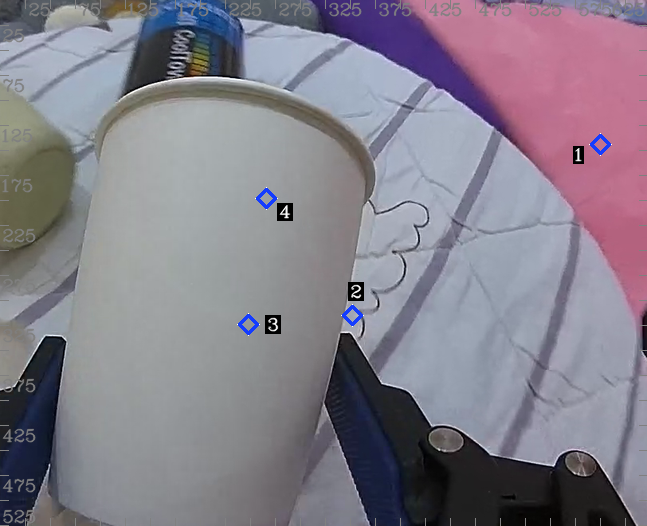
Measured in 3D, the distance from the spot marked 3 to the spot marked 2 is 0.12 m.
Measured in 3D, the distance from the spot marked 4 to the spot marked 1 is 0.64 m.
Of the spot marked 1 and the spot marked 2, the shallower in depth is the spot marked 2.
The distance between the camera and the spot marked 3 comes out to 0.09 m.
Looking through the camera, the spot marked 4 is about 0.09 m away.
